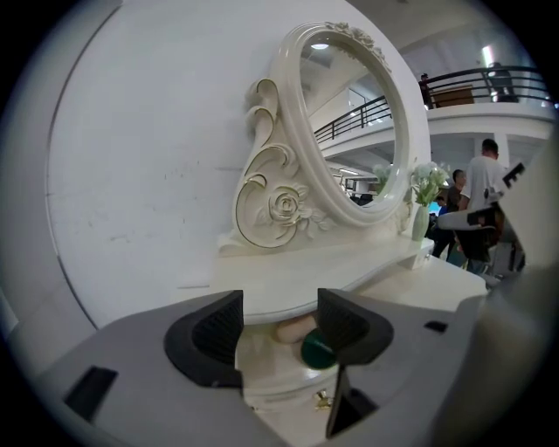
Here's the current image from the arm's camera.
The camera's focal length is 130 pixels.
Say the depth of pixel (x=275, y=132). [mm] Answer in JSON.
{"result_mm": 196}
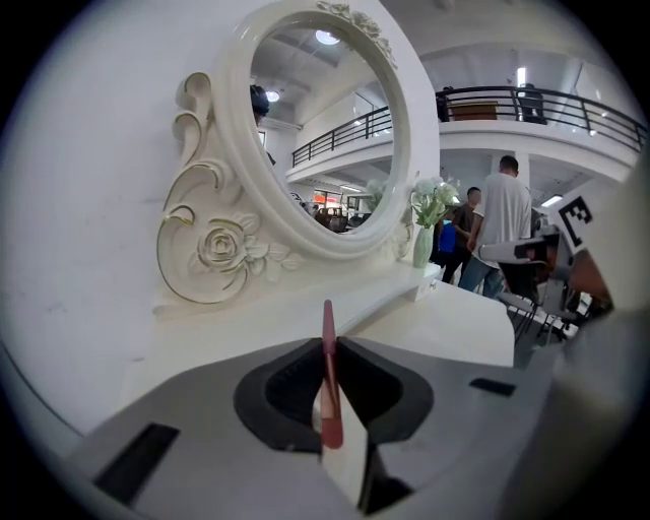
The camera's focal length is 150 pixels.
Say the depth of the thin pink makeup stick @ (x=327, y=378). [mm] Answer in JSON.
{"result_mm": 91}
